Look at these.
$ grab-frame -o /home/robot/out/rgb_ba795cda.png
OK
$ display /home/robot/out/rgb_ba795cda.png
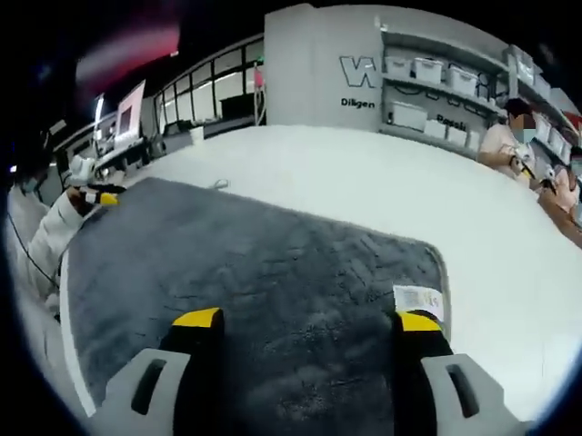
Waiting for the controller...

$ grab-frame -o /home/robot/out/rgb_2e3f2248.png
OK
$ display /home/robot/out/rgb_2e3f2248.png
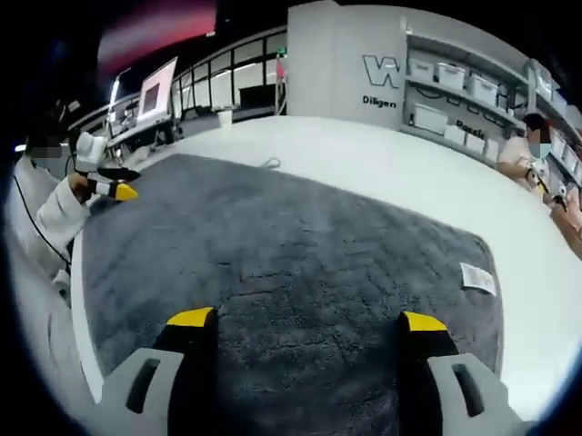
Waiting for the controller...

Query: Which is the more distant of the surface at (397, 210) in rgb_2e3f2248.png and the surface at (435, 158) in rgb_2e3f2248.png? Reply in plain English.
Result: The surface at (435, 158) in rgb_2e3f2248.png, by depth.
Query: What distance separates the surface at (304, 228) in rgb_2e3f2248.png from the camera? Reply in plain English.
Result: Depth: 18.5 centimetres.
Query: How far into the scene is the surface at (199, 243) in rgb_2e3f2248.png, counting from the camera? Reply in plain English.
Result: The depth is 16.7 centimetres.
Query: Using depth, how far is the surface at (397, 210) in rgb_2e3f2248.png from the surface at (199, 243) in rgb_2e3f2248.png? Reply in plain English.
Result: 22.0 centimetres
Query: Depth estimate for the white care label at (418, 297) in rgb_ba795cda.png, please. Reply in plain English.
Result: 13.0 centimetres, roughly.
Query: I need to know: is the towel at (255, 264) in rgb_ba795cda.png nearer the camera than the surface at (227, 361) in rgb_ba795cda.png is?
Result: no
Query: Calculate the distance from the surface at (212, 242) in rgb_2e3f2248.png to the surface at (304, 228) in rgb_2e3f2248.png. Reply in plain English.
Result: My estimate is 9.0 centimetres.
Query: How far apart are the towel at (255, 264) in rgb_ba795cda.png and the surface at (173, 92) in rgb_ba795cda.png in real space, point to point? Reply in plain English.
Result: I get 706.3 centimetres.
